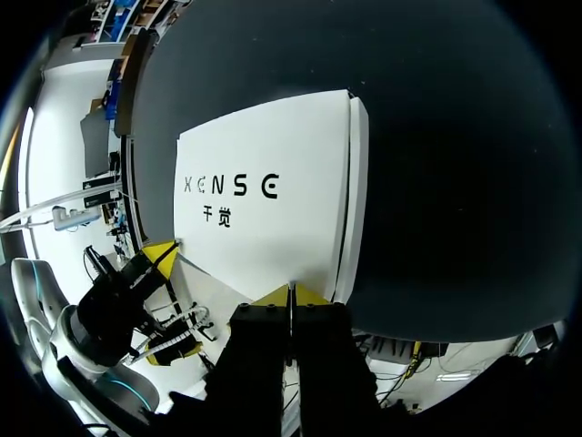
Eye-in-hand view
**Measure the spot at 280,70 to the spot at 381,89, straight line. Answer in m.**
0.096 m.

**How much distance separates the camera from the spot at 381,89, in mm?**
103 mm.

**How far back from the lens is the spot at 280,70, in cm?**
14.0 cm.

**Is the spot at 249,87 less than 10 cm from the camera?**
Nope.

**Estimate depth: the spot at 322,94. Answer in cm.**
9.1 cm.

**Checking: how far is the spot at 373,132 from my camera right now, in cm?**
11.5 cm.

